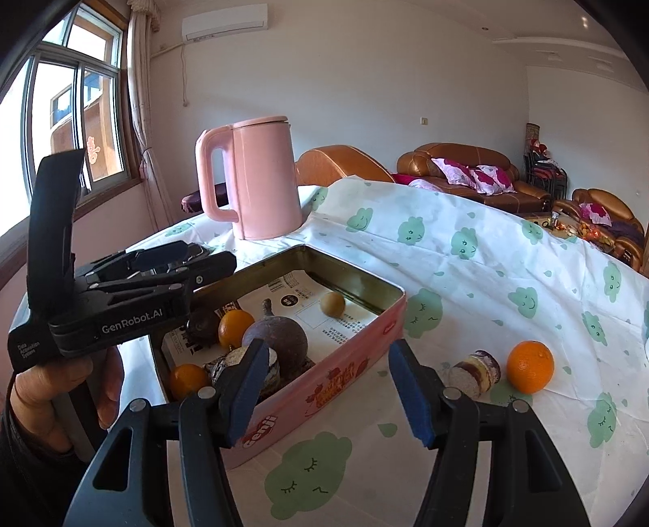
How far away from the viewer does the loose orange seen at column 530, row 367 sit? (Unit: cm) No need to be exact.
14 cm
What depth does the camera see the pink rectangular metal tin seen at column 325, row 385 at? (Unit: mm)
156 mm
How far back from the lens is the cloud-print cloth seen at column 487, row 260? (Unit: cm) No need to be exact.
31 cm
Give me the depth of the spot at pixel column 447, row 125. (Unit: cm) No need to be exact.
239 cm
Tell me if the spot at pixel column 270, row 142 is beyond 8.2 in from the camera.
yes
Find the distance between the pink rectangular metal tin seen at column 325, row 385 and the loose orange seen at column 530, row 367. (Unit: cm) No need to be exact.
16 cm
